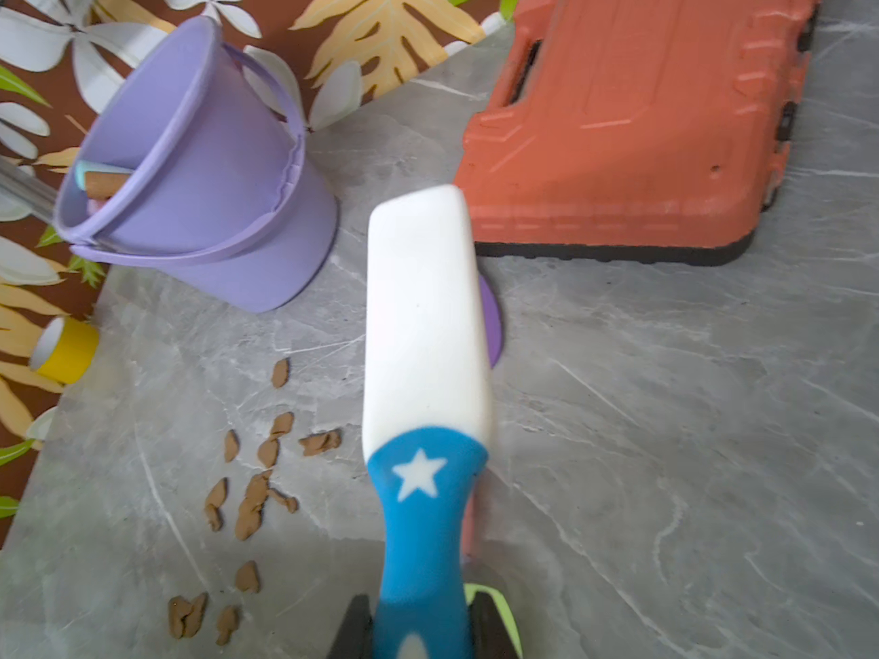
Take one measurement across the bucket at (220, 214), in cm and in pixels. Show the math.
Real span ≈ 25.0 cm
Opposite edges: (105, 110), (320, 265)
Span in pixels = √((320 − 105)² + (265 − 110)²) = 265 px
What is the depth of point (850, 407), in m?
0.213
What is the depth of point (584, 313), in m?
0.300
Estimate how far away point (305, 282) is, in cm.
46.4
